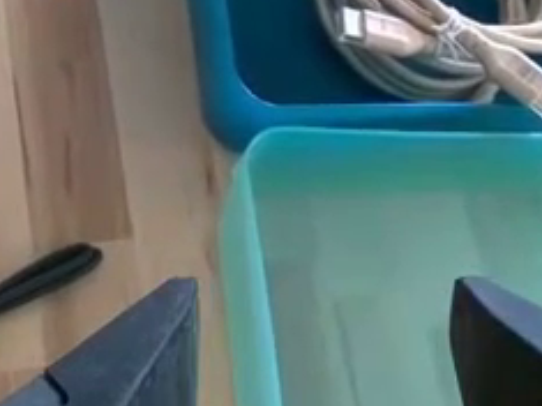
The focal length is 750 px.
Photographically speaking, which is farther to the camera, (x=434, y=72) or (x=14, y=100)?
(x=434, y=72)

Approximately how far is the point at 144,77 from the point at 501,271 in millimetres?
210

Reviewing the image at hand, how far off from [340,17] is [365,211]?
9.8 centimetres

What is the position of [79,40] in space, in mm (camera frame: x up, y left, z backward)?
(78, 92, -355)

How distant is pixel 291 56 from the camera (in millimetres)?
396

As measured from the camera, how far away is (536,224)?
1.345ft

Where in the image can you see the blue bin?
(227,17)

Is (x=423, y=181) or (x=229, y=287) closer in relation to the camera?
(x=229, y=287)

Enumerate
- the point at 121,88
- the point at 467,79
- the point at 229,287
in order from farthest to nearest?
the point at 467,79 > the point at 121,88 > the point at 229,287

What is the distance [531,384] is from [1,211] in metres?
0.28

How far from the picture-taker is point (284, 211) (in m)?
0.36

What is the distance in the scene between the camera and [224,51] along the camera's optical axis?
1.010 ft

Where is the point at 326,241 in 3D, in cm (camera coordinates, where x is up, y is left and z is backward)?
(-1.8, -2.7, -36.5)

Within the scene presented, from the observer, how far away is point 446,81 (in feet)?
1.28

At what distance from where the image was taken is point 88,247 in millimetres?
322

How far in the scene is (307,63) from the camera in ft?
1.30

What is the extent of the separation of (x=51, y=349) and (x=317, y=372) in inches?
4.66

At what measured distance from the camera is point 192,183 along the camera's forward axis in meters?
0.35
